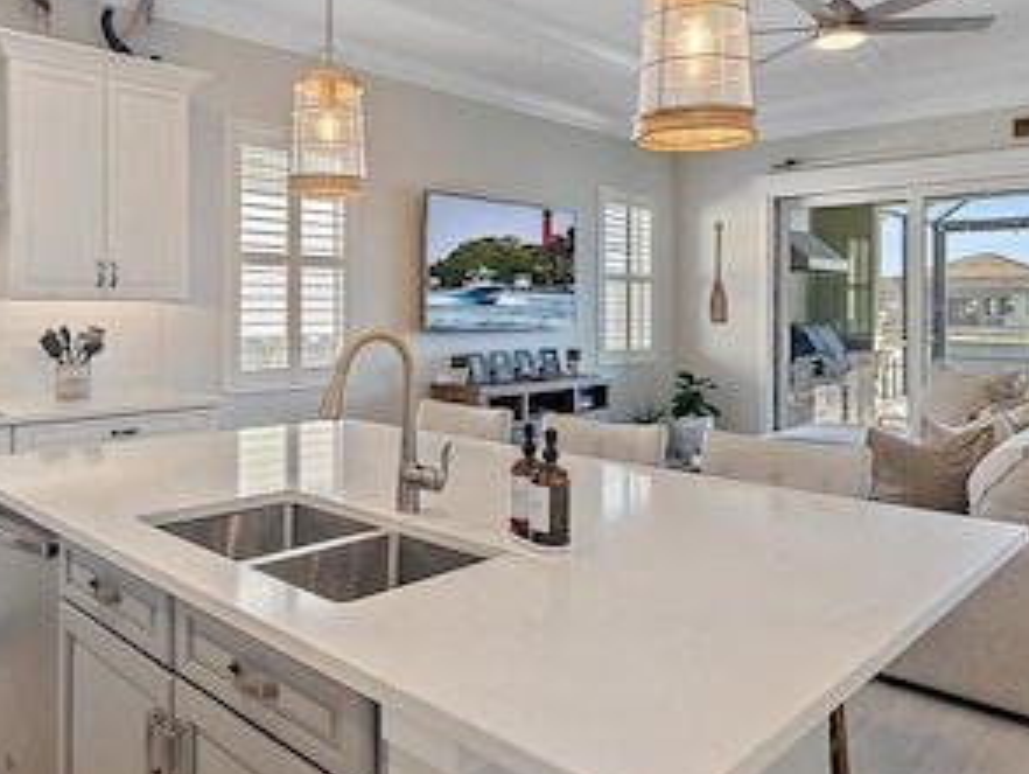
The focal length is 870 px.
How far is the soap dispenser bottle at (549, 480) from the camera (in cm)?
161.6
